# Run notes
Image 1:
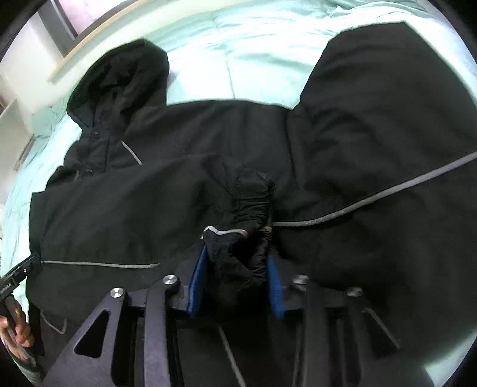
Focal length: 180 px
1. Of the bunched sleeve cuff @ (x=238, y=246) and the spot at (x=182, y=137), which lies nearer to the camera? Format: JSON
{"answer": "bunched sleeve cuff @ (x=238, y=246)"}
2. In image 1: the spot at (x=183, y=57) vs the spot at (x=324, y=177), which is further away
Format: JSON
{"answer": "spot at (x=183, y=57)"}
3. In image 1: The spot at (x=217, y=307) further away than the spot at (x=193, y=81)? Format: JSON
{"answer": false}
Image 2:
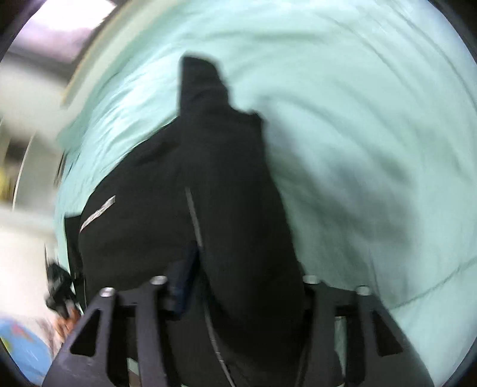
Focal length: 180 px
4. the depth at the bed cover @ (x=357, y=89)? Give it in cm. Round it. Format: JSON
{"answer_cm": 14}
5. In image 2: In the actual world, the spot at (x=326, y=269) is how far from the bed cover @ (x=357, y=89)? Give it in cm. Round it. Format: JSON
{"answer_cm": 19}
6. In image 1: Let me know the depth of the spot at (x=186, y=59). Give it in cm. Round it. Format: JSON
{"answer_cm": 31}
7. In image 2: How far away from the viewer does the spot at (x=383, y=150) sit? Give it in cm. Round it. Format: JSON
{"answer_cm": 12}
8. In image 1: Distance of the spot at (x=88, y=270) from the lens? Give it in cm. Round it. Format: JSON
{"answer_cm": 14}
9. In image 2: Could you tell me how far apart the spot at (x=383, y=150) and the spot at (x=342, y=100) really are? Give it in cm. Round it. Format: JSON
{"answer_cm": 7}
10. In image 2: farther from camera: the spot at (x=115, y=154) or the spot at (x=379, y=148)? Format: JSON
{"answer": "spot at (x=115, y=154)"}
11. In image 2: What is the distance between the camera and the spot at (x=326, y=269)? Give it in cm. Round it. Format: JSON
{"answer_cm": 14}
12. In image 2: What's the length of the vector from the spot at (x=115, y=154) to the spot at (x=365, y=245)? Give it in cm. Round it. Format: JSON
{"answer_cm": 58}
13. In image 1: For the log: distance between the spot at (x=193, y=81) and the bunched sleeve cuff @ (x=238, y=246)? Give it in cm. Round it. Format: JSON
{"answer_cm": 28}
